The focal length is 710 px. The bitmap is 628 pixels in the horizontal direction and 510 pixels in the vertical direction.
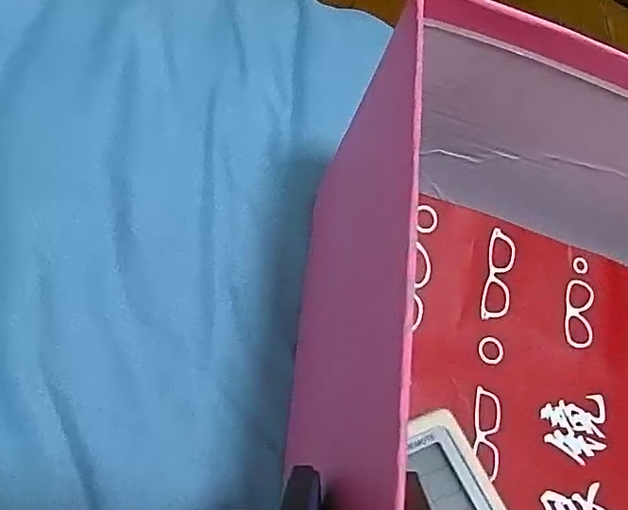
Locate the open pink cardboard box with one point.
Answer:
(359, 269)

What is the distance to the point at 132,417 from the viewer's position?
0.688 feet

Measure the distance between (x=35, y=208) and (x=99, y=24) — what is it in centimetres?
10.5

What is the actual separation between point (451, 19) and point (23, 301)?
0.162 meters

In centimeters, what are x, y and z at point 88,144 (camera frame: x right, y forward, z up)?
(-8.6, 25.8, 4.3)

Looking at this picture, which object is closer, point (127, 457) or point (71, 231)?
point (127, 457)

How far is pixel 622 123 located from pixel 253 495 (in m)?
0.176

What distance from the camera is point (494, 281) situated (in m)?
0.259

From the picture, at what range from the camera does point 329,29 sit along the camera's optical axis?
340mm

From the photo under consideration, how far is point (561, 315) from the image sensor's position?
26.1cm

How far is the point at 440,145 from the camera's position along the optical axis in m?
0.253

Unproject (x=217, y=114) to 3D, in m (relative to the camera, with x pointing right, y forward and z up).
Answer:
(-0.040, 0.286, 0.058)

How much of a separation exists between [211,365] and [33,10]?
7.27 inches

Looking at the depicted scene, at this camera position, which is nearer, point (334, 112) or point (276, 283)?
point (276, 283)

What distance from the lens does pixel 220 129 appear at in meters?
0.282

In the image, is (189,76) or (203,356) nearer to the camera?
(203,356)

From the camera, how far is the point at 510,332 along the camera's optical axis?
0.251 m

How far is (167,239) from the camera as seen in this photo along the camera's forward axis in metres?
0.247
